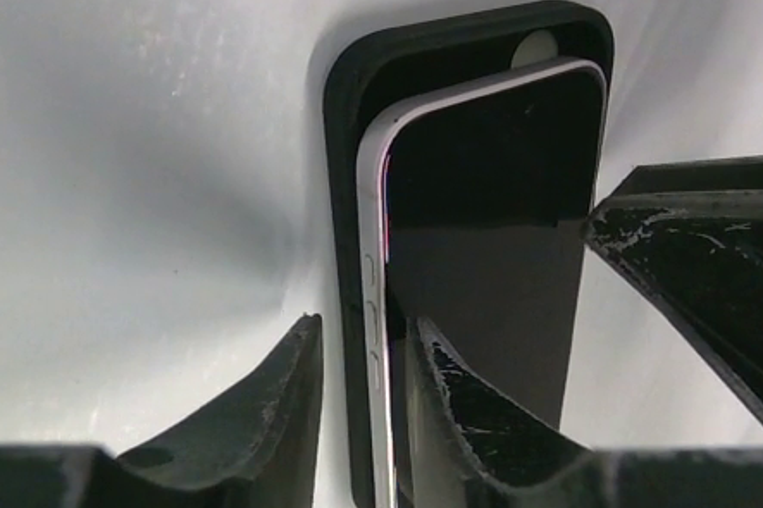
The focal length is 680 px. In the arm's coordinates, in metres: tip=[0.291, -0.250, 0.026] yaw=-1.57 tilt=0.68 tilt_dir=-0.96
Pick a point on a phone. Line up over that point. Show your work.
Phone: at (474, 169)
Spot straight below the gripper: (320, 294)
Offset right in the picture ≈ 0.033 m
Offset up in the picture ≈ 0.031 m
Picture right, in the arm's axes = (cos(yaw), sin(yaw)) = (cos(-1.57), sin(-1.57)) = (0.001, -1.000)
Picture up, in the arm's axes = (-sin(yaw), cos(yaw)) = (1.000, 0.001)
Move = offset right × picture right + offset up × picture up = 0.033 × (0.001, -1.000) + 0.031 × (1.000, 0.001) = (0.031, -0.033) m
Target = tip + move = (0.291, -0.250) + (0.031, -0.033) = (0.322, -0.283) m
Distance to move = √(0.031² + (-0.033)²) = 0.045 m
Lined up before the move (within 0.02 m)? 0.045 ≥ 0.02, so no
